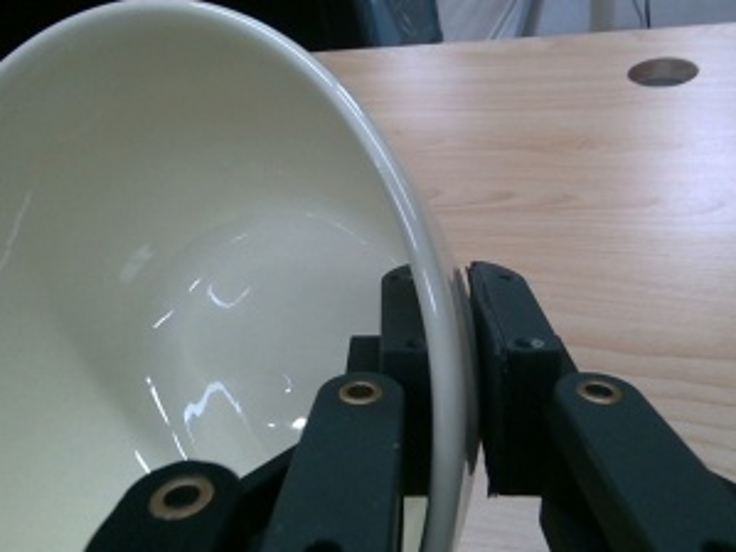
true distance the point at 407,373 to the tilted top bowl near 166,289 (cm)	13
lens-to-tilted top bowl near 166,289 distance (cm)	18
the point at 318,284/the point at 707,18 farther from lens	point at 707,18
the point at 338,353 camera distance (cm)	16
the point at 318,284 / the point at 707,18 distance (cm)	217
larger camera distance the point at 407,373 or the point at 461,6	point at 461,6
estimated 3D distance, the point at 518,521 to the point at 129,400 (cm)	14
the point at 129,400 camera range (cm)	18
